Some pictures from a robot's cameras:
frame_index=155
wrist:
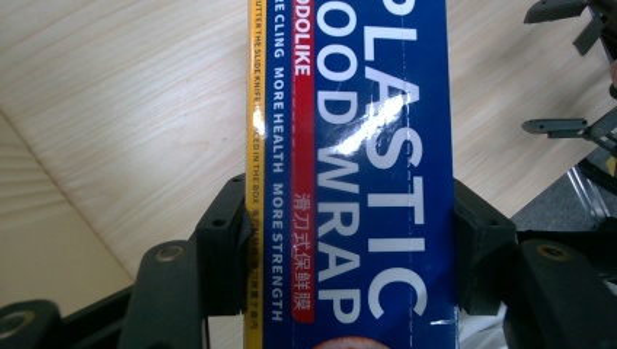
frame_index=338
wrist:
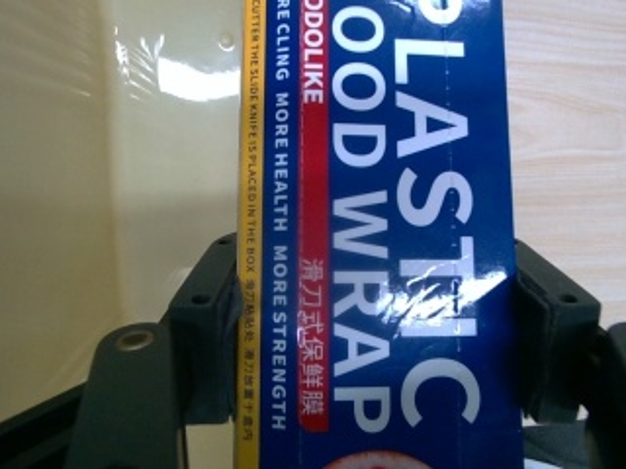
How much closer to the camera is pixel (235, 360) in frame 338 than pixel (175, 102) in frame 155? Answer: 6.9 in
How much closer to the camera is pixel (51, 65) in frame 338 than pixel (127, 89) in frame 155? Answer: 1.9 in
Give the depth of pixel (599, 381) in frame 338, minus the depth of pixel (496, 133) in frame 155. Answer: -10.4 in
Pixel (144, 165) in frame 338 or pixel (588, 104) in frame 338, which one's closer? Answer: pixel (144, 165) in frame 338
